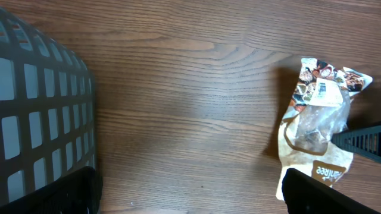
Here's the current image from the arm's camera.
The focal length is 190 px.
- side-to-side offset of the basket at (x=35, y=113) from fingertips
A: right 12 cm
B: left 12 cm
- B
- Going 10 cm along the direction the fingers point: short of the basket at (x=35, y=113) still?
A: No
B: Yes
- A
